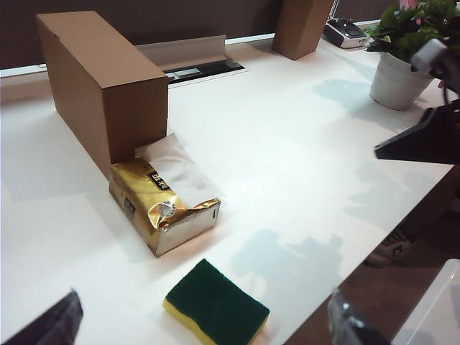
Can you tell me which way the gripper should slide sideways to line up with the tissue pack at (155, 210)?
Left
In the picture, would the sponge be moved right or left to get to the brown cardboard box at (111, 91)?
Left
Which vertical direction in the image leads the gripper toward the sponge?
Down
To get to the tissue pack, what vertical direction in the photo does the sponge need to move in?
Up
